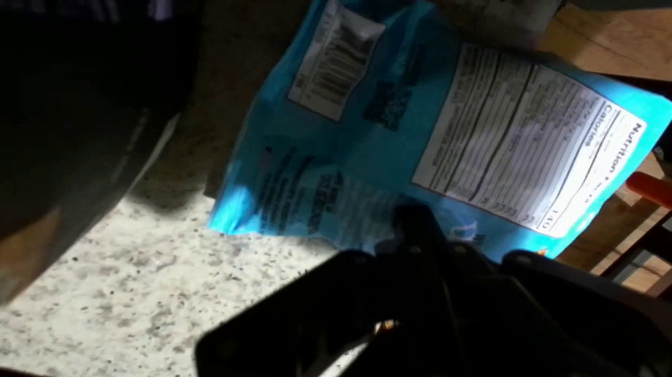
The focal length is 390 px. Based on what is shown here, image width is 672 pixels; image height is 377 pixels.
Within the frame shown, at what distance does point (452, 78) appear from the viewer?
15.0 centimetres

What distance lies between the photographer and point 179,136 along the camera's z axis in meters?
0.190

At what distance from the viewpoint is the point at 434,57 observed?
0.151 meters

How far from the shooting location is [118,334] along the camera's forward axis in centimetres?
22.7

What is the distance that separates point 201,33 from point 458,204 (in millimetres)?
134

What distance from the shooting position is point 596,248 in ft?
4.247

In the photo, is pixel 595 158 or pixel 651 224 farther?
pixel 651 224

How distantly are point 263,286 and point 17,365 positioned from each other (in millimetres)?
149

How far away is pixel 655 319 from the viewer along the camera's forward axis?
0.307 ft

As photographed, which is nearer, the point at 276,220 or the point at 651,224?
the point at 276,220

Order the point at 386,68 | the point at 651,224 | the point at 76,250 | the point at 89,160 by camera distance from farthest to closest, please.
the point at 651,224, the point at 76,250, the point at 386,68, the point at 89,160

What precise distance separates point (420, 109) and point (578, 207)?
0.270ft

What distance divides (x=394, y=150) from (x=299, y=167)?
0.130ft

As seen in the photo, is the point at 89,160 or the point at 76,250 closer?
the point at 89,160

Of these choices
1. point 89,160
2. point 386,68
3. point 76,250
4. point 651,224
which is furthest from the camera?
point 651,224

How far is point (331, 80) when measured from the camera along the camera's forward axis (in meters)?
0.159

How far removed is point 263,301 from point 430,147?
0.293 feet

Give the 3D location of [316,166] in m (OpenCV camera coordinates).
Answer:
(-0.008, -0.009, 0.163)

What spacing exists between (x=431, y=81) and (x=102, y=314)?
0.214 meters

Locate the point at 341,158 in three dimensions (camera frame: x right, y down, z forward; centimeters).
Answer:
(0.2, -1.2, 16.1)

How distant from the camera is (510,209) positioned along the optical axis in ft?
0.532

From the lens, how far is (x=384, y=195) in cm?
15.9

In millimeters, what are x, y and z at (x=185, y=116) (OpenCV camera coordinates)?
(-71, -34, 186)
